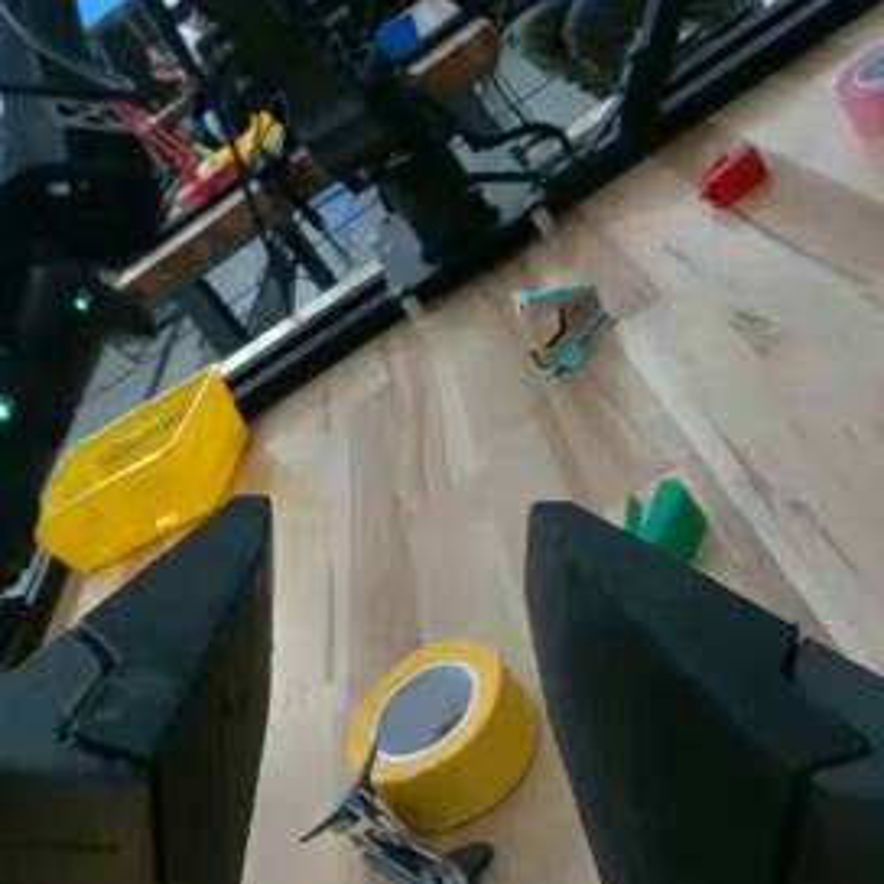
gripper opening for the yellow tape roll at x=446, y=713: 56 millimetres
